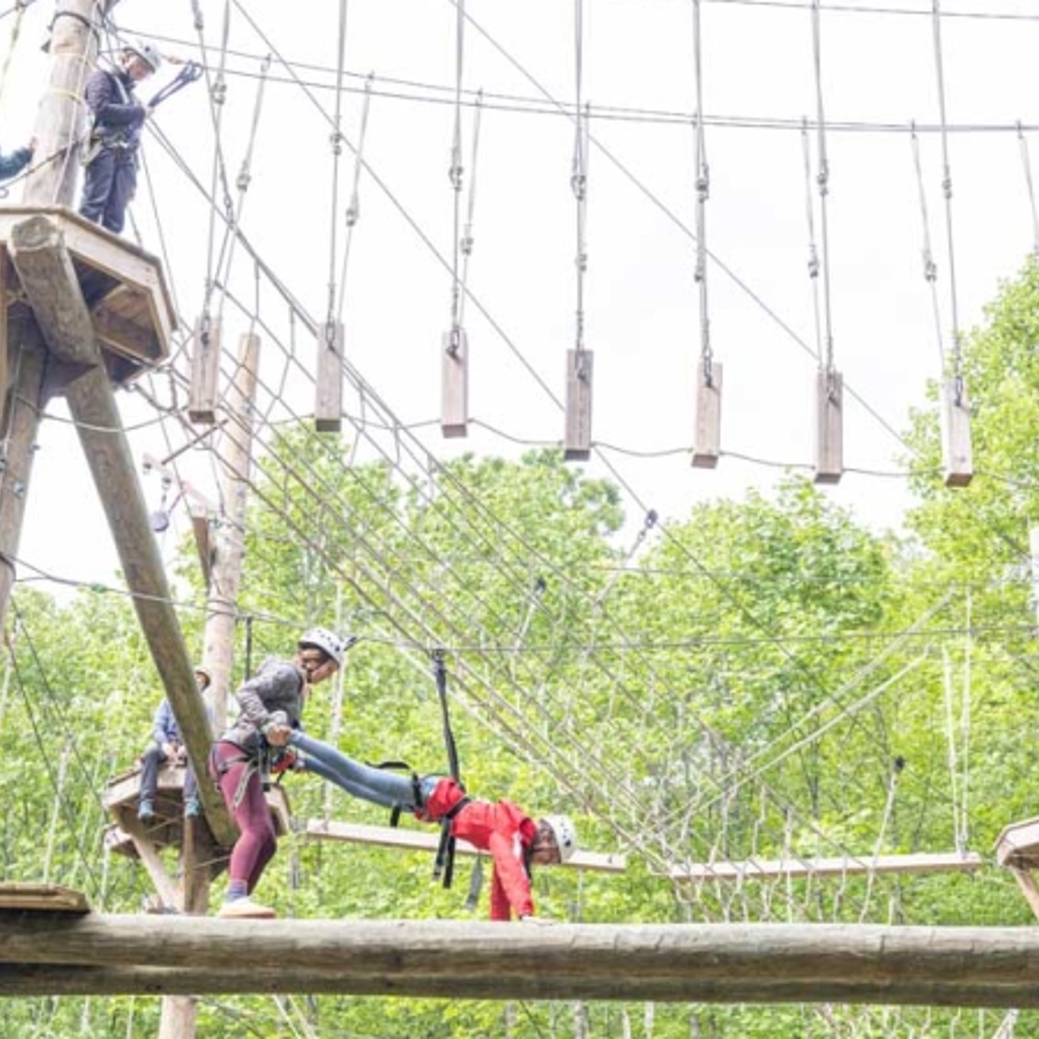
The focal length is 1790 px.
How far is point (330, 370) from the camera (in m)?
6.188
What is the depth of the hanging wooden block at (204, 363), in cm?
625.0
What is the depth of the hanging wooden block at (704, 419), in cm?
640.6
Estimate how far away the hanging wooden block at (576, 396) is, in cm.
630.9
